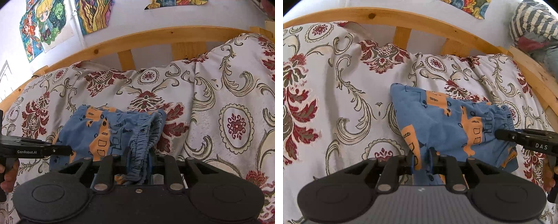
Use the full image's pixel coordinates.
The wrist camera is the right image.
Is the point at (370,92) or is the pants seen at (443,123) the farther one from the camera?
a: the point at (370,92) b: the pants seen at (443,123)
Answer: a
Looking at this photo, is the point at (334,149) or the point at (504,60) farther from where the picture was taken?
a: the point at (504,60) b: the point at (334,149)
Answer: a
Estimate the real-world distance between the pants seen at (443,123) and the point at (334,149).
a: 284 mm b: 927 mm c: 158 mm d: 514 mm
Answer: c
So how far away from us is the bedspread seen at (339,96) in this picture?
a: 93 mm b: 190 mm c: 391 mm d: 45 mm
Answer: b
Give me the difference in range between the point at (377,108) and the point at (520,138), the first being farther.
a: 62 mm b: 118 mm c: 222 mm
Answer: a
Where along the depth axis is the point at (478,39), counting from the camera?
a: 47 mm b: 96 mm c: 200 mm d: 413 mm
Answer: d
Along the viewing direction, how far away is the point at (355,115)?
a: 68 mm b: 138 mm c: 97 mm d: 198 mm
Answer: d
